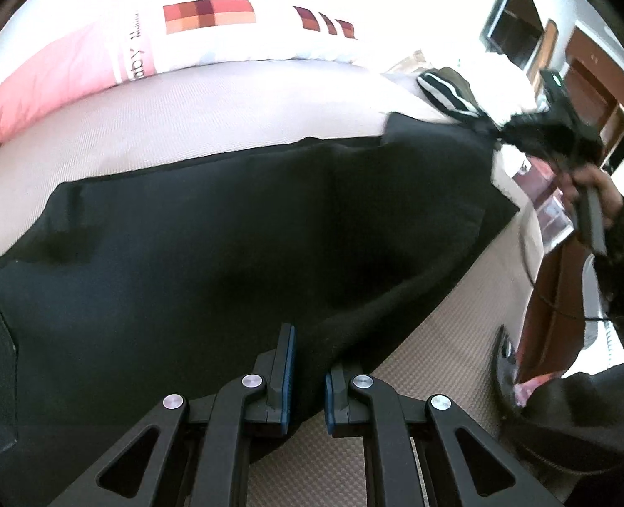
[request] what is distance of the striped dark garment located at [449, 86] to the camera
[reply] I'd say 24.4 inches.
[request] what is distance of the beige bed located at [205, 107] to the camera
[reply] I'd say 10.3 inches.
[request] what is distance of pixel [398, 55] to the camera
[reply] I'd say 27.3 inches.
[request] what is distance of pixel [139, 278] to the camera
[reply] I'd say 4.9 inches.
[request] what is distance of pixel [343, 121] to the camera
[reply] I'd say 12.1 inches.
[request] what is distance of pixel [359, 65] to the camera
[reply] I'd say 22.5 inches.
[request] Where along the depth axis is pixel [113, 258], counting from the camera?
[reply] Somewhere near 4.9 inches.
